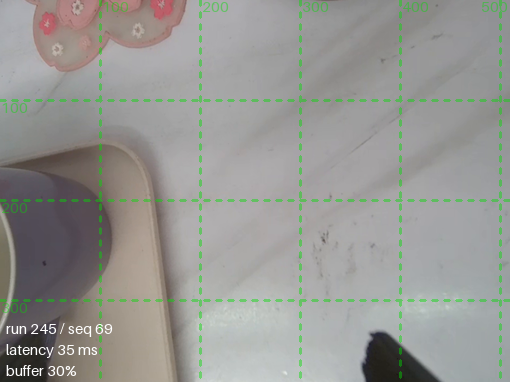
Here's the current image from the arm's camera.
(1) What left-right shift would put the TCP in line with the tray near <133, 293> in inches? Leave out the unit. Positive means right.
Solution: -1.7
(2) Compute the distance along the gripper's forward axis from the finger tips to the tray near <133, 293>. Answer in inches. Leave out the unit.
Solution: 4.1
